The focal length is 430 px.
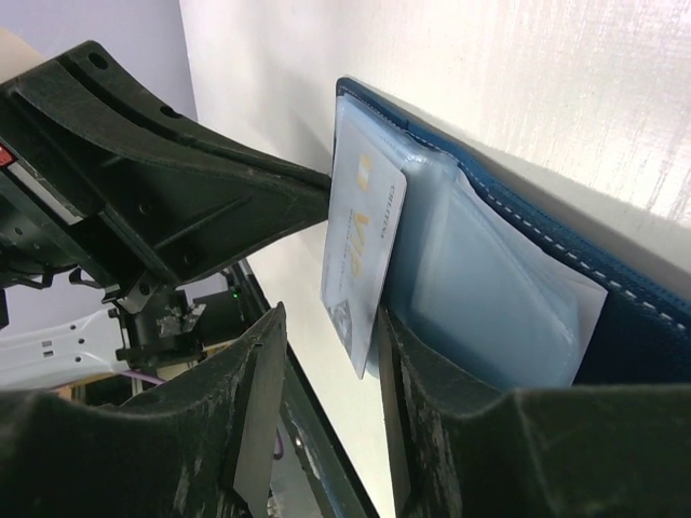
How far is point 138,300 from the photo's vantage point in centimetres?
18.6

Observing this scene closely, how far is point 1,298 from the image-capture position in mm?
236

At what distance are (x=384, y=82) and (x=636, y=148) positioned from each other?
0.090 m

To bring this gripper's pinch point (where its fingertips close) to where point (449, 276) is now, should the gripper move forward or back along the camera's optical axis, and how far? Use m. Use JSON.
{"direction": "back", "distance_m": 0.037}

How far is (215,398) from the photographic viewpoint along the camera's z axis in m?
0.074

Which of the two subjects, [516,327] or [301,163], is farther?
[301,163]

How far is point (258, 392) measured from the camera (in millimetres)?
96

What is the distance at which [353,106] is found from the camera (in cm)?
15.3

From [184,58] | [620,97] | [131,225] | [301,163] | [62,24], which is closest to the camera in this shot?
[620,97]

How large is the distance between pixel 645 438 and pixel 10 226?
0.760ft

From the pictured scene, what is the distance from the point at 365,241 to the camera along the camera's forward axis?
14.3 centimetres

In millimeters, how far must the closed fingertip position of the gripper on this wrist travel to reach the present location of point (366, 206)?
41

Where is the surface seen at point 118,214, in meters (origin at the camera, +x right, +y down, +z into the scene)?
(-0.094, -0.019, 0.171)

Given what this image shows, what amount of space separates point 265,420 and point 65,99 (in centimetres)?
13.7

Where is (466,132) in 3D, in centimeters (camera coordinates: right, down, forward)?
(3.2, -3.5, 11.3)

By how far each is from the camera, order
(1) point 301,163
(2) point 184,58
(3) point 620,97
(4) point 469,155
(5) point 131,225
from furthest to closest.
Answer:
(2) point 184,58 → (1) point 301,163 → (5) point 131,225 → (4) point 469,155 → (3) point 620,97

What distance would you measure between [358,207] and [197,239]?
0.088m

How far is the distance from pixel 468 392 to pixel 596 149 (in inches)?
2.08

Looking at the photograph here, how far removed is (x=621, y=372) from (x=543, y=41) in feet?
0.221

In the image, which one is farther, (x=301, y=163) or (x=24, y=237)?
(x=301, y=163)

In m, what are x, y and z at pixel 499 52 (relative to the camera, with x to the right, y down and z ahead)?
(0.035, -0.049, 0.098)

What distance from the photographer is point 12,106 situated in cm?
14.6

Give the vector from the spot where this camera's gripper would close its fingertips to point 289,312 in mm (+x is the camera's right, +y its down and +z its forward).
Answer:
(-42, 22, 201)

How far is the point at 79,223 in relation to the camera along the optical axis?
17.4 centimetres

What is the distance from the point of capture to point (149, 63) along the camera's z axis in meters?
0.595

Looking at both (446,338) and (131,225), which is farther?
(131,225)

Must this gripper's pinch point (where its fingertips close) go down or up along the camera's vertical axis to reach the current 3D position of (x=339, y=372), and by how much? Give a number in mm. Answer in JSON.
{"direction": "down", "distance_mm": 50}
